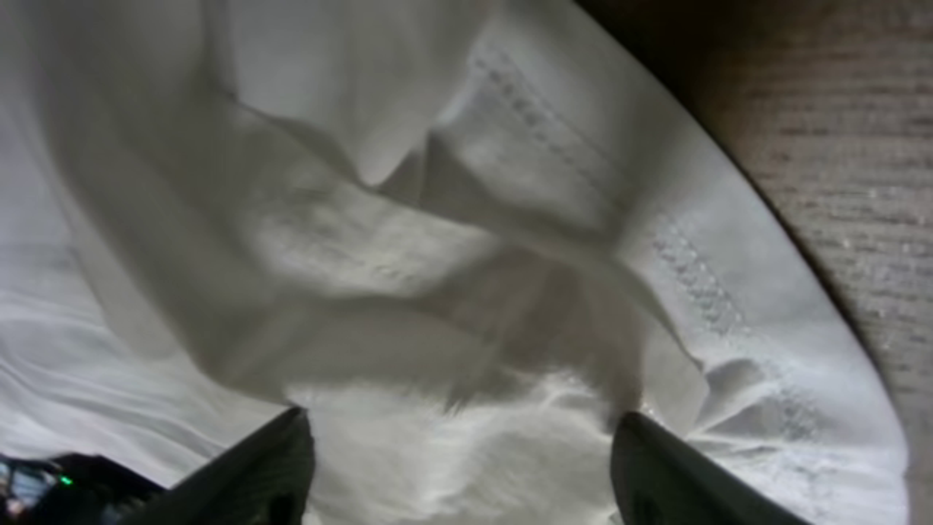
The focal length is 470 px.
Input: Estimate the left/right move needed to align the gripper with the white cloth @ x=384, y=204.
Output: 1.6 cm to the left.
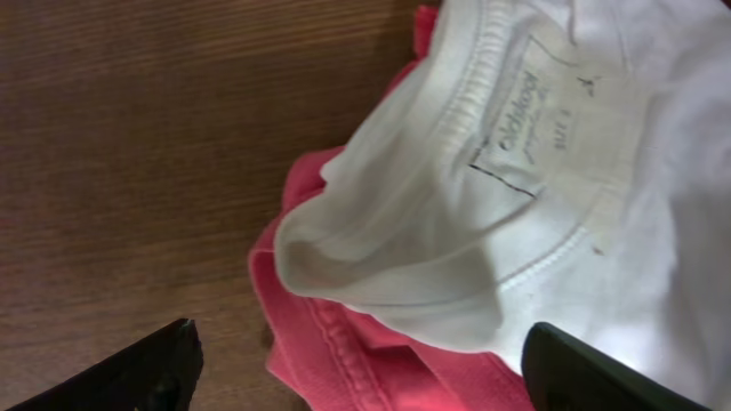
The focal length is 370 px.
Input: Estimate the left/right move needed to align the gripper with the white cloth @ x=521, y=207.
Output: 4.9 cm to the right.
